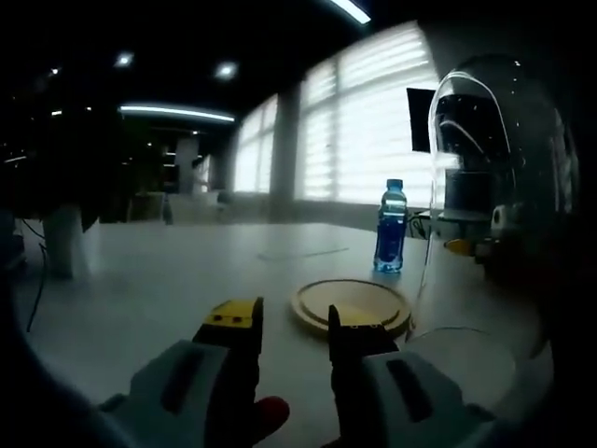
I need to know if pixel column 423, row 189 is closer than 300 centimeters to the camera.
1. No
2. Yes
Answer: 2.
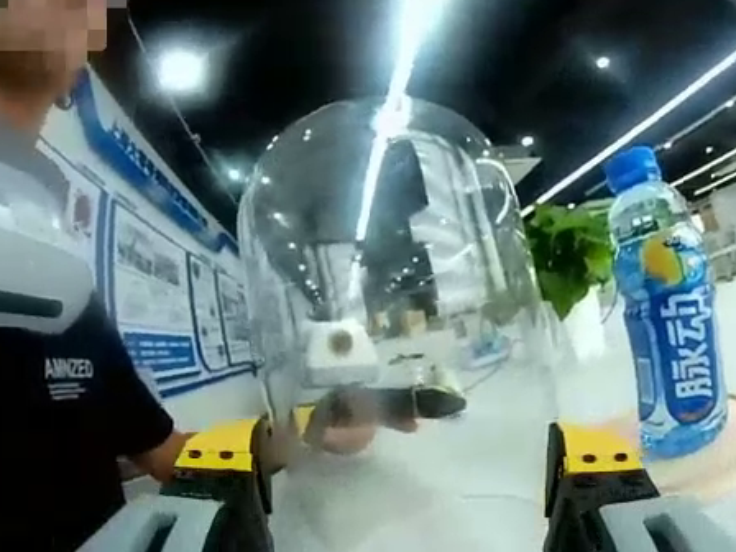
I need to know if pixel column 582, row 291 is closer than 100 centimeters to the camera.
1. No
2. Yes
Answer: 2.
